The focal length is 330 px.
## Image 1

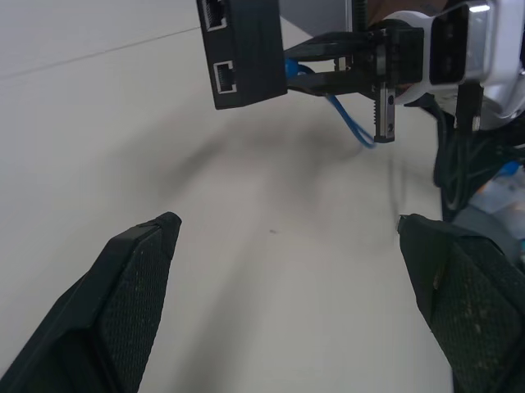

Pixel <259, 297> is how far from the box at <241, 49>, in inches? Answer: 5.6 in
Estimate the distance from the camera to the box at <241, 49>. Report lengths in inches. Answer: 6.1 in
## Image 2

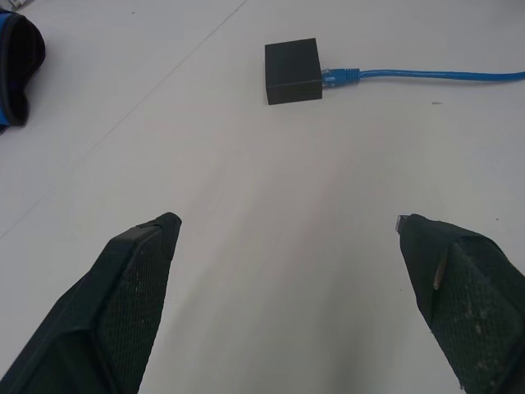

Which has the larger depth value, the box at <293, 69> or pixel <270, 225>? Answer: the box at <293, 69>
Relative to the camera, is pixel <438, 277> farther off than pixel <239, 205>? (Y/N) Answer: N
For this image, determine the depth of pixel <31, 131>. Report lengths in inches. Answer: 11.6 in
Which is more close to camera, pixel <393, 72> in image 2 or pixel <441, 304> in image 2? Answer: pixel <441, 304> in image 2
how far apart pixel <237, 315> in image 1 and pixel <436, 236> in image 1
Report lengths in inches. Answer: 5.4 in
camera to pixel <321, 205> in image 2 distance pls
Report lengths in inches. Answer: 8.1 in
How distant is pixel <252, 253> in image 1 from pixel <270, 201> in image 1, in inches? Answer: 2.2 in
